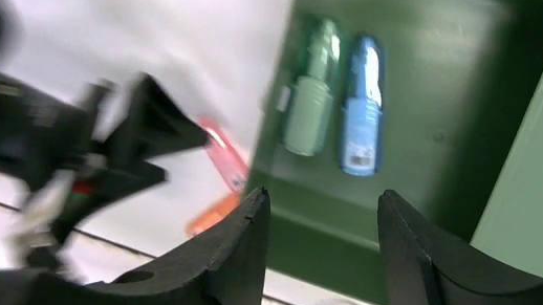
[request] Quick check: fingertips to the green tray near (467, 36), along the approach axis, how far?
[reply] roughly 5in
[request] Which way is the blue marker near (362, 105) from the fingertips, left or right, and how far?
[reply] 1in right
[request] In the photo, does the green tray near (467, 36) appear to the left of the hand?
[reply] no
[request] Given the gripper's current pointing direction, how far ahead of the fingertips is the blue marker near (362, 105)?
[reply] roughly 4in
